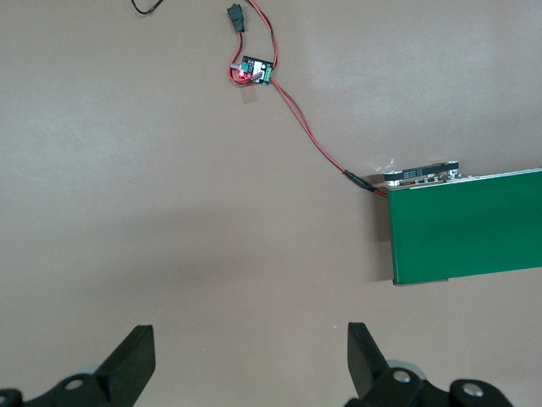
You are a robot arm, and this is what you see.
the spot at pixel (304,368) camera depth	62cm.
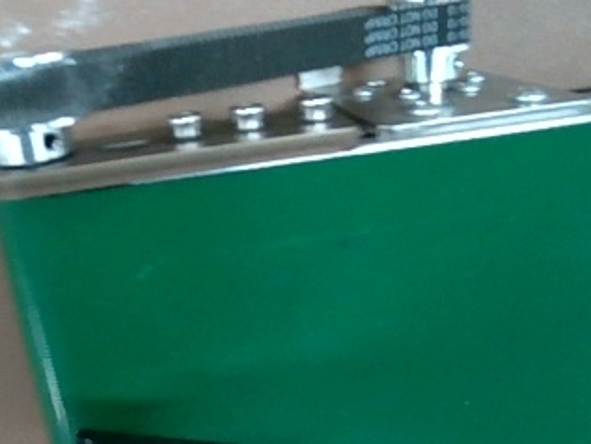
the spot at pixel (431,215) camera depth	17cm.
